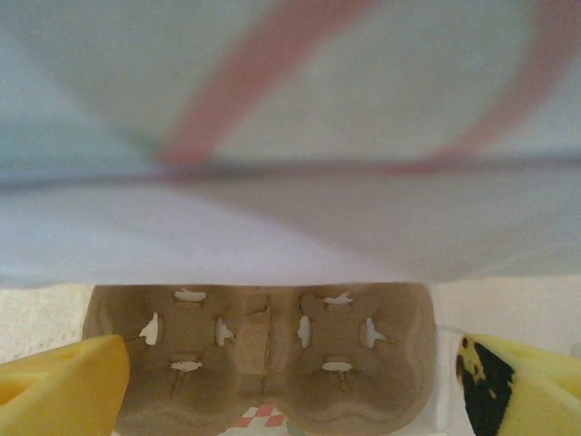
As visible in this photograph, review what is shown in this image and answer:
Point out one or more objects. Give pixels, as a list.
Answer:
- cardboard cup carrier (263,353)

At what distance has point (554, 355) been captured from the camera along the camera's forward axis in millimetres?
76

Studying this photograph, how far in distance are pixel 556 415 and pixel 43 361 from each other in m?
0.10

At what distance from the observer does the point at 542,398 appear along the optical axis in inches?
2.51

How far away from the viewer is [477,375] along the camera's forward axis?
84 millimetres

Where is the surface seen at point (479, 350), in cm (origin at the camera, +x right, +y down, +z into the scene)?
(4.5, 3.1, 8.3)

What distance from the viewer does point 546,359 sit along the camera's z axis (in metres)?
0.07

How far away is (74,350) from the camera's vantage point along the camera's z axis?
0.265 ft

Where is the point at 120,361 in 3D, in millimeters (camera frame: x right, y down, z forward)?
(-43, 37, 91)

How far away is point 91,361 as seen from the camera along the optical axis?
0.08 metres

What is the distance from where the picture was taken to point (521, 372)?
6.9 cm

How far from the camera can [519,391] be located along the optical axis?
70 millimetres

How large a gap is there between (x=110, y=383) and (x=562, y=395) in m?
0.09
